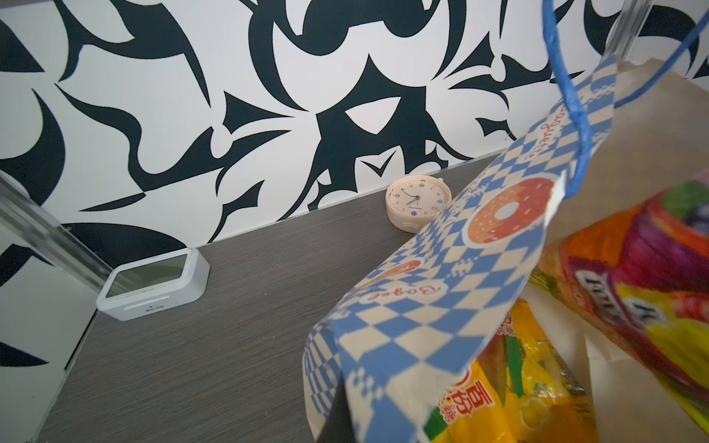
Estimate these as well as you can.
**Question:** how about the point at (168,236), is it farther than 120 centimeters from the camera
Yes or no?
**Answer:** no

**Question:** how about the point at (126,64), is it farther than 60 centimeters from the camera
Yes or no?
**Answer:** no

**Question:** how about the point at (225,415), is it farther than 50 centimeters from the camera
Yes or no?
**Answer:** no

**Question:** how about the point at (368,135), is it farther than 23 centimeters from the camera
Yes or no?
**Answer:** yes

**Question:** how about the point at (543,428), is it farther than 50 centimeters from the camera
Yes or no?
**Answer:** no

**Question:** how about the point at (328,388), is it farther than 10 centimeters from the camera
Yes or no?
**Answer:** no

